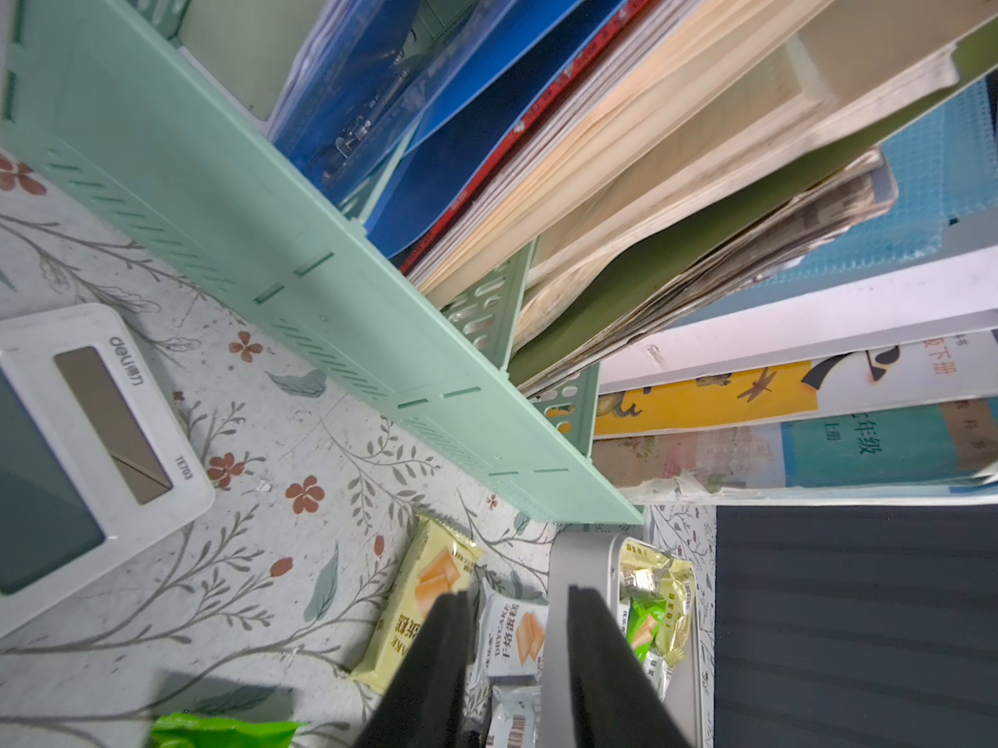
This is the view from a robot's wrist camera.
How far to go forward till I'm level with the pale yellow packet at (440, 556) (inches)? 4.1 in.
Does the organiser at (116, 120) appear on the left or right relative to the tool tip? Left.
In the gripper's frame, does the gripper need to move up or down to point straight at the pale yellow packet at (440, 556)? Down.
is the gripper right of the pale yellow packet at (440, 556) Yes.
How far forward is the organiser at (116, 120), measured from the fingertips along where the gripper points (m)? 0.074 m.
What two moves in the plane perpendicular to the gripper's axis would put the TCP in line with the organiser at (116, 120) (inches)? 4.4 in to the left; 3.7 in up.
